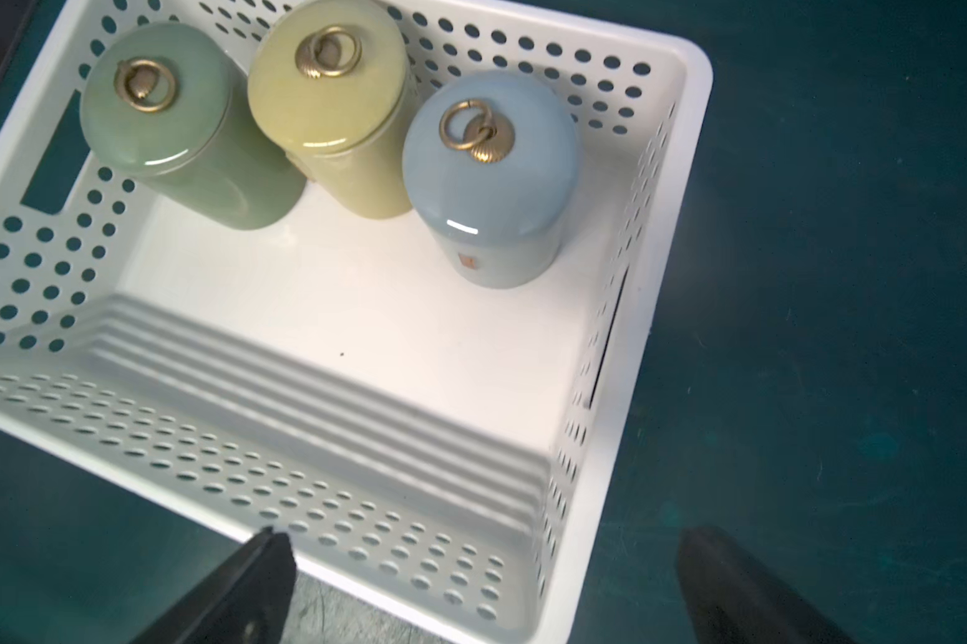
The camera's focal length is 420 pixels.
**From the camera's view, which of the two is not the leftmost: the pale blue tea canister at pixel (492, 137) or the green canister at pixel (172, 129)?**
the pale blue tea canister

**To crop this photo so the pale blue tea canister at pixel (492, 137) is cut out but the yellow canister at pixel (334, 101) stays in, which side should be trimmed: right or left?**
right

**Does nudging the yellow canister at pixel (334, 101) on its left side, as the camera sees it, move it farther or closer, relative to the green canister at pixel (172, 129)?**
farther

